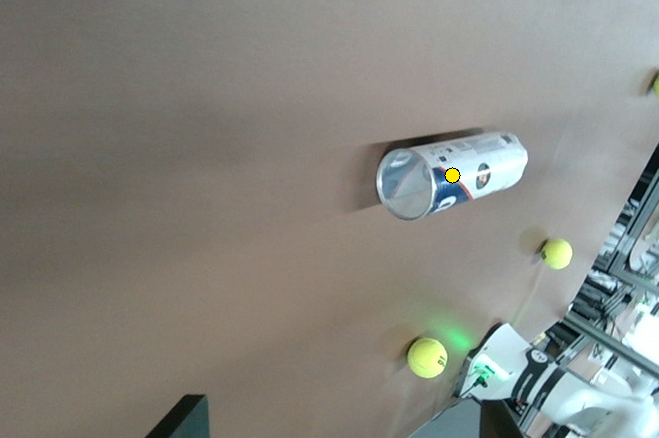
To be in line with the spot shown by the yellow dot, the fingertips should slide 4 inches to the right.
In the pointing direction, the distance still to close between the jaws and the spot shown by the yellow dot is 13 inches.
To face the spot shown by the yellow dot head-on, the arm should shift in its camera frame up.
